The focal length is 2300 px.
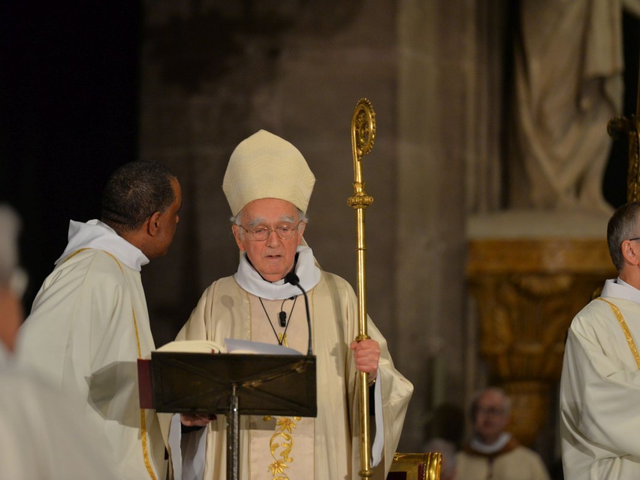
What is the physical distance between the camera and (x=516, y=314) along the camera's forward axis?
1537 centimetres

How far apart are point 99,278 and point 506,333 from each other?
686cm

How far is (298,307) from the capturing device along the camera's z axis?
10.1m

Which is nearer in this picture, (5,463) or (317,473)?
(5,463)

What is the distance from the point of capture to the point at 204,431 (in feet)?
31.6

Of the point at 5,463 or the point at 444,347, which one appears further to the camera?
the point at 444,347

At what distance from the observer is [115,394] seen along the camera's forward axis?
8821mm

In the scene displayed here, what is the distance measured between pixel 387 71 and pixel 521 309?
1.90 meters

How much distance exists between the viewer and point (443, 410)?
591 inches

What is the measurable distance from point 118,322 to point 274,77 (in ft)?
20.2

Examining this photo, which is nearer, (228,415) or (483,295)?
(228,415)

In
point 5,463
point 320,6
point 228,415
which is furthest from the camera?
point 320,6

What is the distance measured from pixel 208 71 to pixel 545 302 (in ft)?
8.91

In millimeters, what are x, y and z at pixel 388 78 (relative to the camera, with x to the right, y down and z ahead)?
(435, -1034, 14718)

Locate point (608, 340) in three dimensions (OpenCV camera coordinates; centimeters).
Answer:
(126, 44, 1006)

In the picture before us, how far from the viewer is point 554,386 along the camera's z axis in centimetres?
1532

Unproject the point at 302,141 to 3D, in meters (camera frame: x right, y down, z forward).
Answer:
(-0.11, -0.63, 14.65)

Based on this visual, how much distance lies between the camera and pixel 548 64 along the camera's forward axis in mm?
15819

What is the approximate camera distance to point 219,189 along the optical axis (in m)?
14.9

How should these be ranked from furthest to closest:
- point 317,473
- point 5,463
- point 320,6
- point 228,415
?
point 320,6 > point 317,473 > point 228,415 > point 5,463

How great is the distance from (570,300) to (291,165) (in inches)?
217

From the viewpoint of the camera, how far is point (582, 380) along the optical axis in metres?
9.88

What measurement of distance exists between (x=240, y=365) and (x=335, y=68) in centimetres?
714
